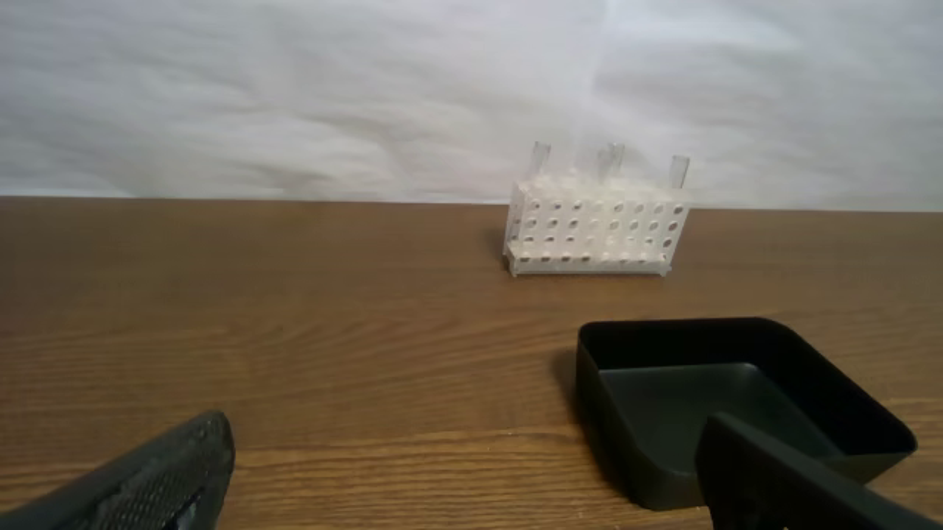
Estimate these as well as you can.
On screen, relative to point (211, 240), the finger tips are lower.
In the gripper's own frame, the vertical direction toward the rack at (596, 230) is down.
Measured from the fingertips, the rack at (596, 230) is 42.0 cm away.
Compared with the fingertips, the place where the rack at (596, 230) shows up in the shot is higher.
